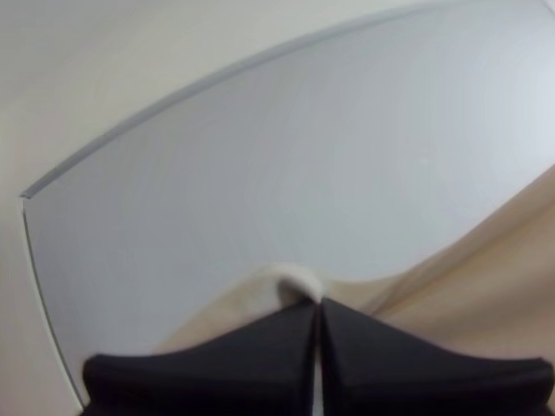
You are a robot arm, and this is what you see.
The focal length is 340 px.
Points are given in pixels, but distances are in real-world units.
Operator: Calculate the distance from the spot at (396, 225) to the spot at (379, 0).
Robot: 651 mm.
Operator: From the camera, how far is the spot at (114, 78)?
Robot: 886 mm.
Operator: From where this photo was taken, how far away is the spot at (356, 49)?
Robot: 799 mm.
